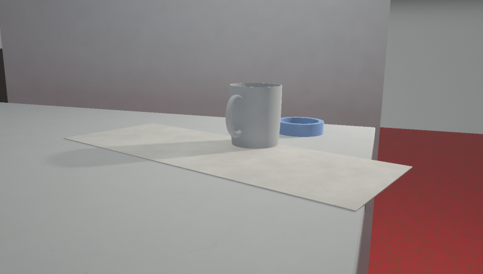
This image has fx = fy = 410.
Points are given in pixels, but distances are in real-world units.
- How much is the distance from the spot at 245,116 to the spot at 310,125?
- 172 millimeters.
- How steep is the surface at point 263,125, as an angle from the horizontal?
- 87°.
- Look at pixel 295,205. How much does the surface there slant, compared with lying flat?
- 0°.
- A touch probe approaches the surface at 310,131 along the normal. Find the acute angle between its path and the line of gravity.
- 90°.
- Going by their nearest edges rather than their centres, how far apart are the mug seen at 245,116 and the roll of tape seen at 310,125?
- 59 millimeters.
